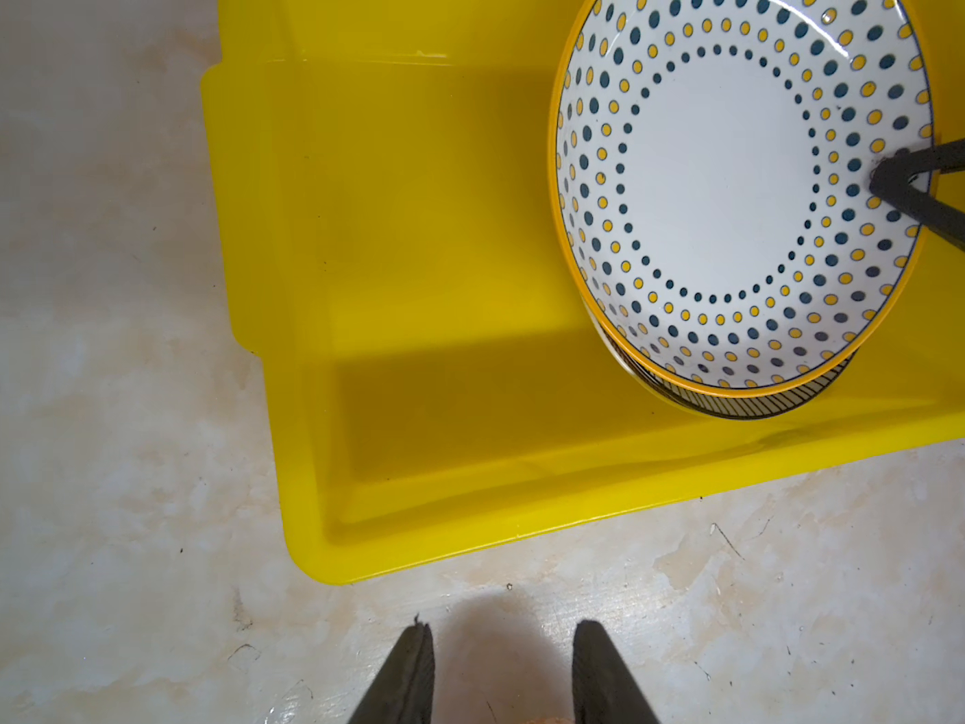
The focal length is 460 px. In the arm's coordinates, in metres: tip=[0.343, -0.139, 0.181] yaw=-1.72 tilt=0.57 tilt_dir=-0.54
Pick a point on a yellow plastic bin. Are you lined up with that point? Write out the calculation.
Yellow plastic bin: pixel (447, 443)
Spot straight below the gripper: (443, 556)
Offset right in the image ≈ 0.014 m
Offset up in the image ≈ 0.034 m
Image right, in the arm's axes = (cos(yaw), sin(yaw)) = (cos(-1.72), sin(-1.72)) = (-0.149, -0.989)
Image up, in the arm's axes = (-sin(yaw), cos(yaw)) = (0.989, -0.149)
Move = offset right · image right + offset up · image up = 0.014 · (-0.149, -0.989) + 0.034 · (0.989, -0.149) = (0.032, -0.019) m
New position = tip + move = (0.343, -0.139) + (0.032, -0.019) = (0.375, -0.158) m
Length of the move = √(0.032² + (-0.019)²) = 0.037 m
Lined up (within 0.02 m)? 0.037 ≥ 0.02, so no
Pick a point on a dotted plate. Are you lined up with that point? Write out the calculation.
Dotted plate: pixel (731, 112)
Spot straight below the gripper: (443, 556)
Offset right in the image ≈ 0.160 m
Offset up in the image ≈ 0.201 m
Image right, in the arm's axes = (cos(yaw), sin(yaw)) = (cos(-1.72), sin(-1.72)) = (-0.149, -0.989)
Image up, in the arm's axes = (-sin(yaw), cos(yaw)) = (0.989, -0.149)
Move = offset right · image right + offset up · image up = 0.160 · (-0.149, -0.989) + 0.201 · (0.989, -0.149) = (0.175, -0.188) m
New position = tip + move = (0.343, -0.139) + (0.175, -0.188) = (0.518, -0.327) m
Length of the move = √(0.175² + (-0.188)²) = 0.257 m
Lined up (within 0.02 m)? 0.257 ≥ 0.02, so no
